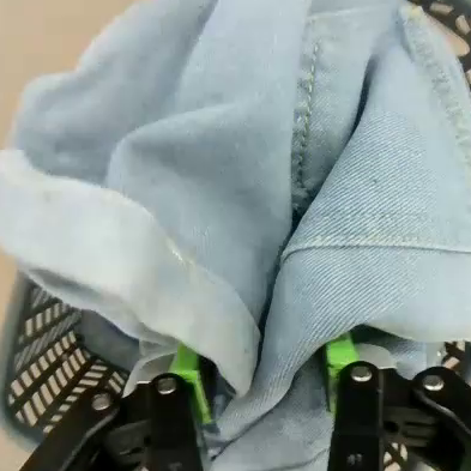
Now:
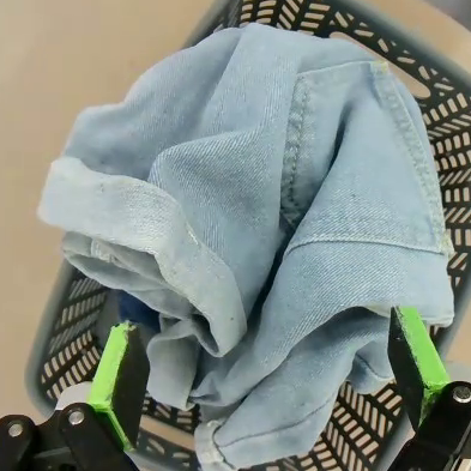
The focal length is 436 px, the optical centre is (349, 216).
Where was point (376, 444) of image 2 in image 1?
[398, 466]
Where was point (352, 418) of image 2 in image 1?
hidden
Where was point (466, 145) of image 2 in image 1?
out of view
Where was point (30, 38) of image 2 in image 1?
[4, 1]
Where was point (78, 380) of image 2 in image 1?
[55, 393]
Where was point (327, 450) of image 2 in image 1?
hidden
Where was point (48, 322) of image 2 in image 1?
[9, 336]
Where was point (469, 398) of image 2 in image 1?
on the gripper
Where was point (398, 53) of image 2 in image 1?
out of view
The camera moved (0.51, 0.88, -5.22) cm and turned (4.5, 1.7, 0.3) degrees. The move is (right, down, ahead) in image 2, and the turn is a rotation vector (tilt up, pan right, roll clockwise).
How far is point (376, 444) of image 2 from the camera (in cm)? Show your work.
Same point in image 1: (398, 466)
Lens distortion: too large to triangulate
Depth ~ 25.6 cm
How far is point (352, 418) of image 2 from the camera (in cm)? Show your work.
Same point in image 1: hidden, so can't triangulate
Depth ~ 29.6 cm
